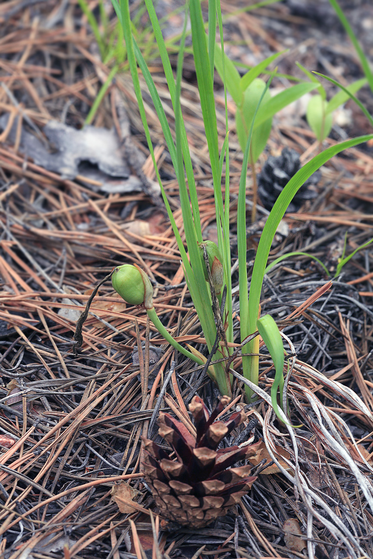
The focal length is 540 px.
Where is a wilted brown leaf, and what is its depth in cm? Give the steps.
Location: (266, 456)
Endpoints: (250, 456), (290, 468)
Span in pixels = sqrt((290 - 250)^2 + (468 - 456)^2) = 42 px
Real span ≈ 1.7 cm
Depth = focal length * real span / span in pixels = 540 * 1.7 / 42 = 21.9 cm
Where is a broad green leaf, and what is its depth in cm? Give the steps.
Location: (249, 117)
Endpoints: (252, 162), (257, 78)
Span in pixels = sqrt((257 - 252)^2 + (162 - 78)^2) = 84 px
Real span ≈ 4.6 cm
Depth = focal length * real span / span in pixels = 540 * 4.6 / 84 = 29.6 cm
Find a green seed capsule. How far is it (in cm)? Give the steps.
Location: (212, 264)
Endpoints: (206, 241), (219, 293)
Span in pixels = sqrt((219 - 206)^2 + (293 - 241)^2) = 54 px
Real span ≈ 2.1 cm
Depth = focal length * real span / span in pixels = 540 * 2.1 / 54 = 21.0 cm
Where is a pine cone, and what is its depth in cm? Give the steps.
Location: (197, 467)
Endpoints: (184, 525), (223, 396)
Span in pixels = sqrt((223 - 184)^2 + (525 - 396)^2) = 135 px
Real span ≈ 4.9 cm
Depth = focal length * real span / span in pixels = 540 * 4.9 / 135 = 19.6 cm
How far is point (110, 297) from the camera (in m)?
0.281
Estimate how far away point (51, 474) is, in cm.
22.1
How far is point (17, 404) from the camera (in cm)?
24.2
